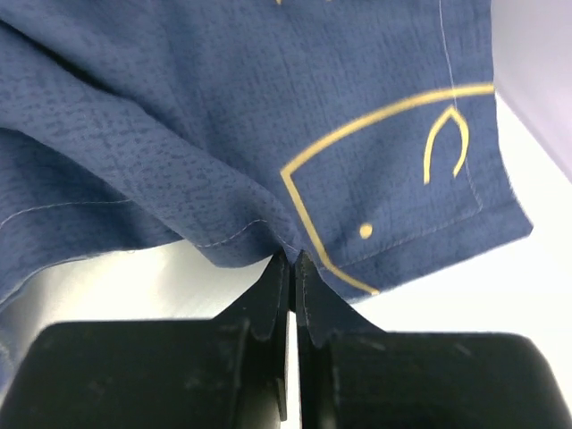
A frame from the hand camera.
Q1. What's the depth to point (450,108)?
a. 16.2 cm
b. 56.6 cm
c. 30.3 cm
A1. a. 16.2 cm

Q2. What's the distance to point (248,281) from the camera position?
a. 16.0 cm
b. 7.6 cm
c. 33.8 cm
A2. a. 16.0 cm

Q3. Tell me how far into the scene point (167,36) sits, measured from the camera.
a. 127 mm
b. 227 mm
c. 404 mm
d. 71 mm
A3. a. 127 mm

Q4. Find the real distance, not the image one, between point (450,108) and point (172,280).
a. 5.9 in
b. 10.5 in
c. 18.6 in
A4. a. 5.9 in

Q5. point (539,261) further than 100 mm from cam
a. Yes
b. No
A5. a. Yes

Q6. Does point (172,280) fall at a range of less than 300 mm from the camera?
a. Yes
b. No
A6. a. Yes

